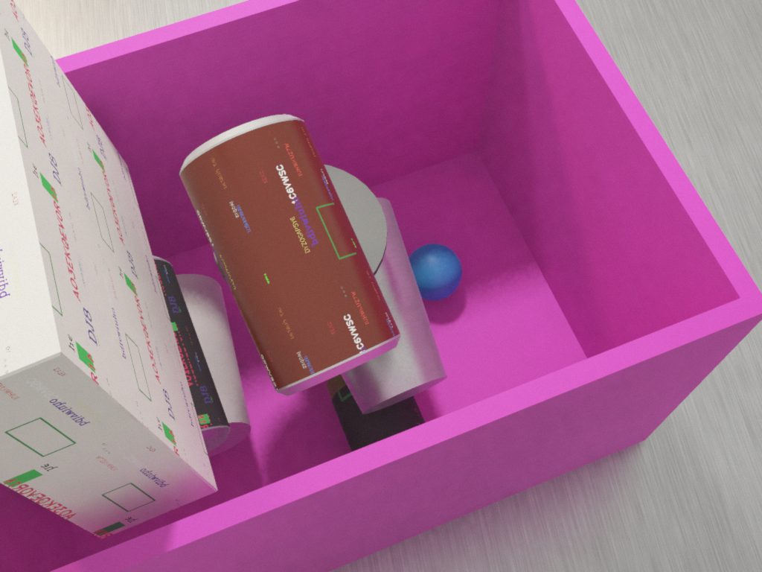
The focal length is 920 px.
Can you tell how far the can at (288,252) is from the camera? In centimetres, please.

41.1

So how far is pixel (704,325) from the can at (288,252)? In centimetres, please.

19.0

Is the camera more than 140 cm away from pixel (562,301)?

Nope.

